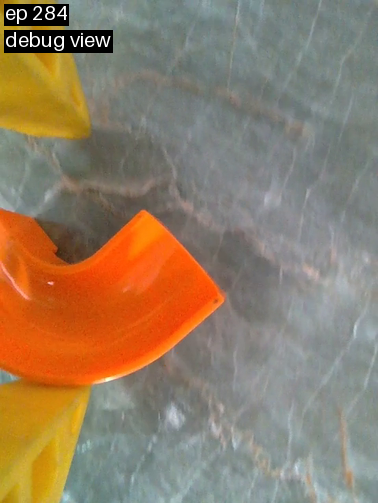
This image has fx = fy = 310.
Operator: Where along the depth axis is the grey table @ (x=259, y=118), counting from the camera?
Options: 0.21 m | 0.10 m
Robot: 0.10 m
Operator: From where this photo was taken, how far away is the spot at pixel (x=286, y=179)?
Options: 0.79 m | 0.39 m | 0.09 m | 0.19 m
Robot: 0.09 m
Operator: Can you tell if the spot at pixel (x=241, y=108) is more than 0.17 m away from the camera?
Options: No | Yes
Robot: No
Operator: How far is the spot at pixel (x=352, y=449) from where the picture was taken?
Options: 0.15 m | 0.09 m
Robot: 0.09 m
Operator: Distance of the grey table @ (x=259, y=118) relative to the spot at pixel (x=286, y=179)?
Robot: 0.02 m.
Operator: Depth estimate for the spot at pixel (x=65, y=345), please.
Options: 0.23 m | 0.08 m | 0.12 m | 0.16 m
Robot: 0.08 m
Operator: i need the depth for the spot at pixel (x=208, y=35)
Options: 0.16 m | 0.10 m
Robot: 0.10 m
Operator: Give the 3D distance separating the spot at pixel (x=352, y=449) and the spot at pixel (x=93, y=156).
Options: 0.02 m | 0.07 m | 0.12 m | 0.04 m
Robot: 0.12 m
